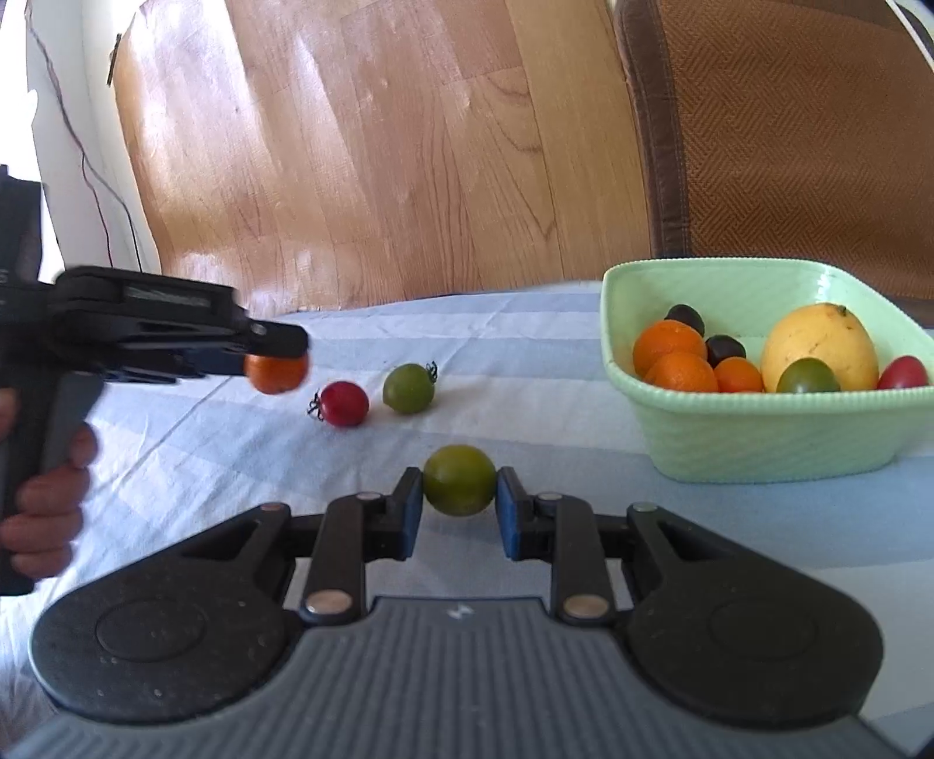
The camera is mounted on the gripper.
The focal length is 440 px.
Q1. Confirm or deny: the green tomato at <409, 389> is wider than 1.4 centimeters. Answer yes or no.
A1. Yes.

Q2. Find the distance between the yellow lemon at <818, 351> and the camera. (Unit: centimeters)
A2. 13.1 centimeters.

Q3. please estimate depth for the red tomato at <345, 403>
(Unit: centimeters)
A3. 24.2 centimeters.

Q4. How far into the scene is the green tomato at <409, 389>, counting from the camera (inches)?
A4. 9.6 inches.

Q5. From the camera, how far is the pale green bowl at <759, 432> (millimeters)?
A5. 124 millimeters.

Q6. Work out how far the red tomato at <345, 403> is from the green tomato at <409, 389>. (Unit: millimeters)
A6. 38 millimeters.

